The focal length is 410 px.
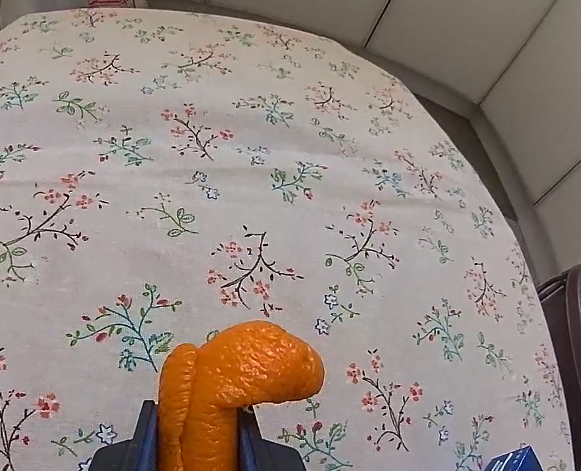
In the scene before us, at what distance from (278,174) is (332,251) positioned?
2.58 inches

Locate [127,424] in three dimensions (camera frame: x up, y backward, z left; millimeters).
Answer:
(-83, -153, 70)

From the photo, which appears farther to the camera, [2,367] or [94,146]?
[94,146]

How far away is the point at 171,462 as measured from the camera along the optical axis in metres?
0.089

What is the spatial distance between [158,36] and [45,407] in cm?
34.1

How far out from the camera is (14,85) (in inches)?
9.87

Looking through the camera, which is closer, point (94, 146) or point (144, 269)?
point (144, 269)

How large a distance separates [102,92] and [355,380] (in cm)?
26.4

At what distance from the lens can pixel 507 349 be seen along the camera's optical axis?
282 millimetres

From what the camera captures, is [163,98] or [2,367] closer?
[2,367]

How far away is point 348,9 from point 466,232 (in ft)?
2.495

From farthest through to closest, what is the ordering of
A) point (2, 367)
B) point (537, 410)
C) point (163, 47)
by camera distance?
1. point (163, 47)
2. point (537, 410)
3. point (2, 367)

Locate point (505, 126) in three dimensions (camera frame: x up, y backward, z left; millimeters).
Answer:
(325, -990, -609)

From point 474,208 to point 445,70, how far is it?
0.823m

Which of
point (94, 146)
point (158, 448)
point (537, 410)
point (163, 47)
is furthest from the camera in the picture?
point (163, 47)

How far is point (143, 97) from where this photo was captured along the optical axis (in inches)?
11.03

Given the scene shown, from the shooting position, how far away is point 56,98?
0.835 feet

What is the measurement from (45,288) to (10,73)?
215mm

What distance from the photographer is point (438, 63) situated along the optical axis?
0.994 meters

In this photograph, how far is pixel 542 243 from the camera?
851mm

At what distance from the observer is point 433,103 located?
111.4 centimetres

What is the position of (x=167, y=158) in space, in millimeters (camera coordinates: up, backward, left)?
(52, -252, 77)

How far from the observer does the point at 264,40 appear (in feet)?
1.328
